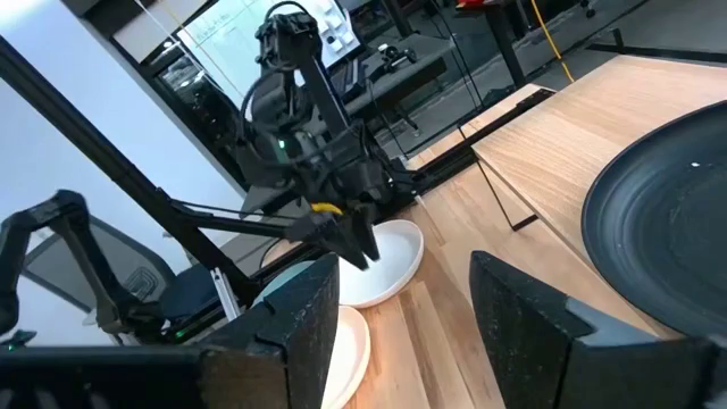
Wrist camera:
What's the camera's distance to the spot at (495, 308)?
87 millimetres.

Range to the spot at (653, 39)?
2318 millimetres.

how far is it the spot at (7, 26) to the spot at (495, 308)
3939 millimetres.

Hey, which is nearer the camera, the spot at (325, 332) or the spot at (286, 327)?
The spot at (286, 327).

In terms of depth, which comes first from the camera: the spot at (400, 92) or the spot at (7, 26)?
The spot at (400, 92).

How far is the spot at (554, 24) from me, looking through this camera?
3422 millimetres.

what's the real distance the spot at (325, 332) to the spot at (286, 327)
23 millimetres.

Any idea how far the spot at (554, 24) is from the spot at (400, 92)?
3242 millimetres.

